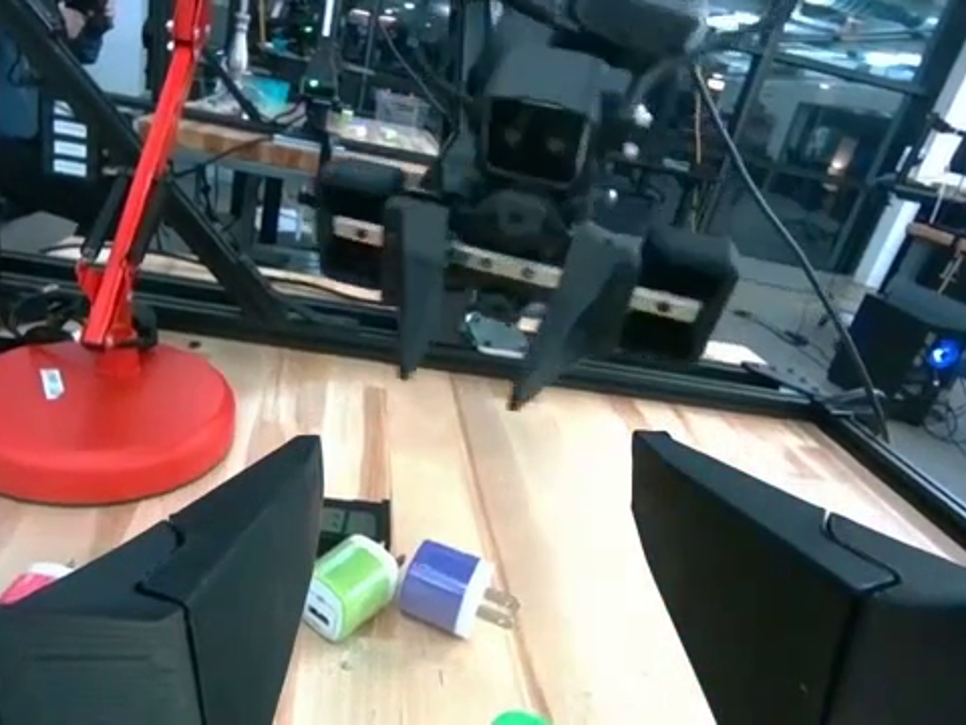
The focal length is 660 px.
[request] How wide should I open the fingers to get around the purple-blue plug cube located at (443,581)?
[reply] It measures about 34 millimeters.
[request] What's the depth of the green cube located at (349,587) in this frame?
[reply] 273 millimeters, roughly.
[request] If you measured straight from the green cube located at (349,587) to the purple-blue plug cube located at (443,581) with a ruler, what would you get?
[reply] About 42 millimeters apart.
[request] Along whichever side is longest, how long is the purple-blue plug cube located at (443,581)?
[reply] Approximately 54 millimeters.
